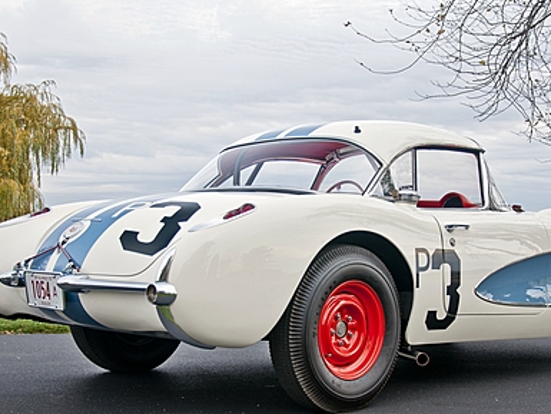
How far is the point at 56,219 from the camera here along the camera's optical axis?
220 inches

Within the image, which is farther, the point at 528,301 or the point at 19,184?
the point at 19,184

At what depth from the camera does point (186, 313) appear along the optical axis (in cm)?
436

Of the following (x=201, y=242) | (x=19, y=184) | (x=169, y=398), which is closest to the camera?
(x=201, y=242)

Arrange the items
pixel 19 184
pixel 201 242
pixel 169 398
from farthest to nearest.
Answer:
pixel 19 184
pixel 169 398
pixel 201 242

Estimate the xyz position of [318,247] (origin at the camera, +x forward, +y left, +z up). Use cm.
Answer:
(481, -24, -22)

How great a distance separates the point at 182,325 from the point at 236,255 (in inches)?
17.8

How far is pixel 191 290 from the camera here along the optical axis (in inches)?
172

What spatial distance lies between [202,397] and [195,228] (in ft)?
4.79

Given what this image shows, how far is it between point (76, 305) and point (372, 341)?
1.77 metres

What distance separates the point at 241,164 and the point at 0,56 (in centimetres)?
2142

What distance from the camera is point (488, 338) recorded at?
19.5 feet

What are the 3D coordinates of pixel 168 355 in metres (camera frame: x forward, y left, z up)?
(6.66, 0.82, -1.14)

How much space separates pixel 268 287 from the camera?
4.59 metres

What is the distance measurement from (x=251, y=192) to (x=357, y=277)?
102cm

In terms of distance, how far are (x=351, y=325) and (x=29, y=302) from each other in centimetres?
192

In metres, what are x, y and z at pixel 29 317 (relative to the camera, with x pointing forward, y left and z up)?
(5.40, 1.52, -0.68)

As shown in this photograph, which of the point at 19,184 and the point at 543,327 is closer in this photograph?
the point at 543,327

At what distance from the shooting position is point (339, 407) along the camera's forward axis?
16.2 ft

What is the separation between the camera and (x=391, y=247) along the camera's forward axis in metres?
5.31

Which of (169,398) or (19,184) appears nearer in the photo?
(169,398)

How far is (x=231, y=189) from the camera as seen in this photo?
5852 mm

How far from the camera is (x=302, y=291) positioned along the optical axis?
480 cm
